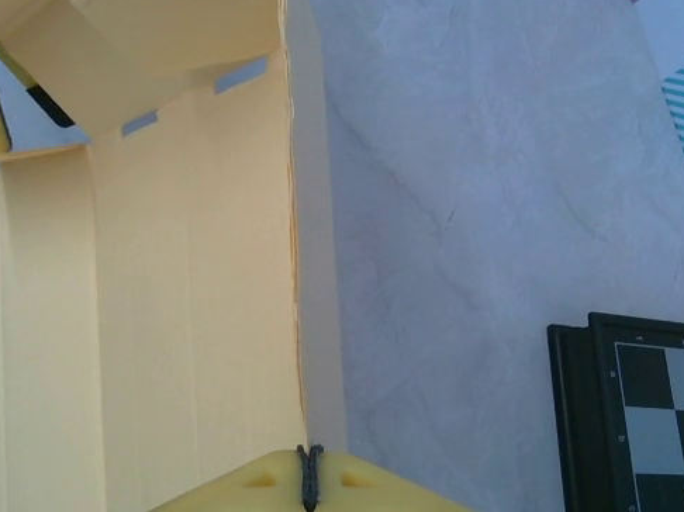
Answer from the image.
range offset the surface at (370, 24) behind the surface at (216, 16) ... 11.2in
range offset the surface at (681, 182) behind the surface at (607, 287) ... 2.7in
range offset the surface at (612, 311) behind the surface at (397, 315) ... 2.5in
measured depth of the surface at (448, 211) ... 16.0in
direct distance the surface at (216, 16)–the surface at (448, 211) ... 10.9in
